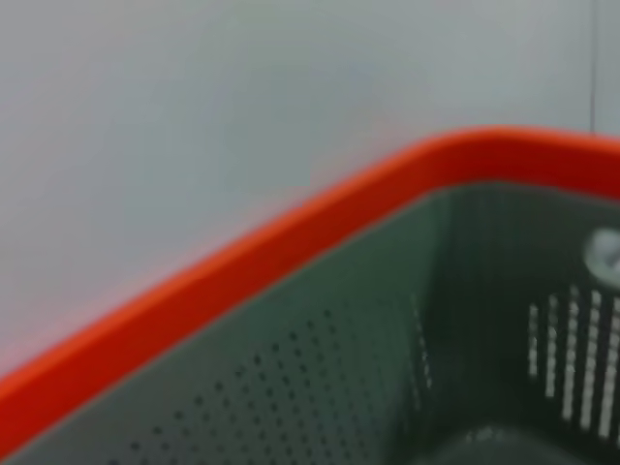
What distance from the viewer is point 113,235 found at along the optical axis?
0.728ft

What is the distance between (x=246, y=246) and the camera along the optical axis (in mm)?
251

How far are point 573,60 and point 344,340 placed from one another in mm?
231

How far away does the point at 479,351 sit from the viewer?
0.34 m

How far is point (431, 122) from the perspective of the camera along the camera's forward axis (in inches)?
12.16

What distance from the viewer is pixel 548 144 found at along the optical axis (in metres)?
0.26

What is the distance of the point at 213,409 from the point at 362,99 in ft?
0.51

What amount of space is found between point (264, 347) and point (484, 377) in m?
0.15

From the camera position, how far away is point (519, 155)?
27.5 centimetres

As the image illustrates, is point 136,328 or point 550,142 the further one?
point 550,142

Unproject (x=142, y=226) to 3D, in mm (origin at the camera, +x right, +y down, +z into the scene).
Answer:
(-62, -4, 228)

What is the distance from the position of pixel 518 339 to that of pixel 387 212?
10.7 cm

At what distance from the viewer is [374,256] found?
0.947 feet

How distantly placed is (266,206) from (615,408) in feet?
0.67

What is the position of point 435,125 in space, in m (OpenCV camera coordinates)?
(0.069, -0.059, 0.312)

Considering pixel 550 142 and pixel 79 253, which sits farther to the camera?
pixel 550 142

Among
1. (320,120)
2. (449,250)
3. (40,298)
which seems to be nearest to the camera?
(40,298)

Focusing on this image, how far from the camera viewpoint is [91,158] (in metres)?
0.21

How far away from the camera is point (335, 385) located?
11.98 inches

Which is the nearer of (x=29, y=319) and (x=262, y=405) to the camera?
(x=29, y=319)

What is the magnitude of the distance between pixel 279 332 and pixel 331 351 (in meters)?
0.04

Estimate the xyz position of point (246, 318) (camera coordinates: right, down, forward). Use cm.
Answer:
(-2.5, 3.6, 25.7)

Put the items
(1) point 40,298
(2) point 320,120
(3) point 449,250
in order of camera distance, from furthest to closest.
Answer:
(3) point 449,250 > (2) point 320,120 > (1) point 40,298
